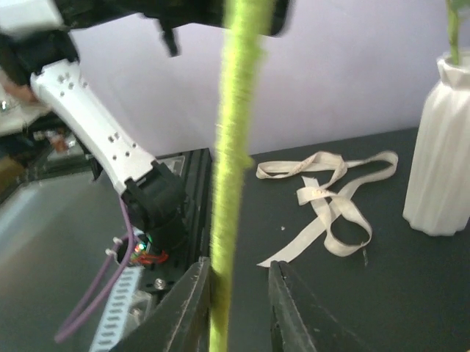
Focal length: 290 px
### As the camera sees it, are both 'the gripper isn't left of the off-white vase' and 'the off-white vase isn't right of the gripper' true?
no

### Ignoring the half of the frame that the off-white vase is in, which half remains to look at, left or right?
left

